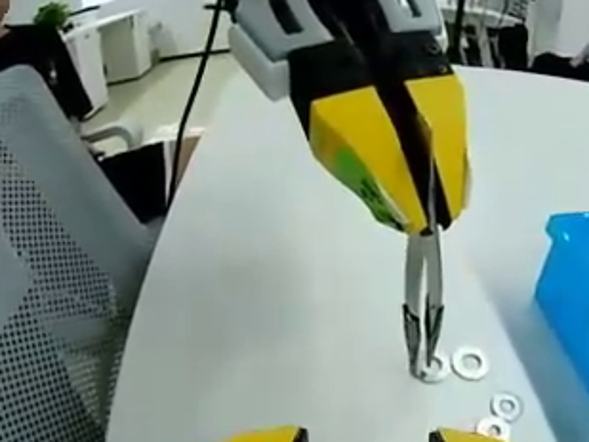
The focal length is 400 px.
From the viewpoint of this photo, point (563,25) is 331.8 cm away.
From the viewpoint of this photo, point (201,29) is 410.0 cm away.
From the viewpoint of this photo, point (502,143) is 37.6 cm away.
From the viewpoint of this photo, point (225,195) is 31.6 cm away.
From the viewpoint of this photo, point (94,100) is 310.0 cm away.
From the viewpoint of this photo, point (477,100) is 49.8 cm away.
